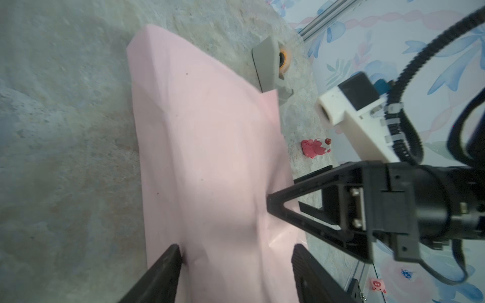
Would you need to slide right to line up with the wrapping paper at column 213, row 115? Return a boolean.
false
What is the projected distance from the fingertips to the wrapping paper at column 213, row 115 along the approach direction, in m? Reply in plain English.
Along the gripper's pointing direction, the wrapping paper at column 213, row 115 lies ahead of the fingertips by 0.06 metres.
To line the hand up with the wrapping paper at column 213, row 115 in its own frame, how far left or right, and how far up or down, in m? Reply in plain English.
The in-plane displacement from the gripper axis to the wrapping paper at column 213, row 115 amounts to 0.02 metres left and 0.06 metres up.
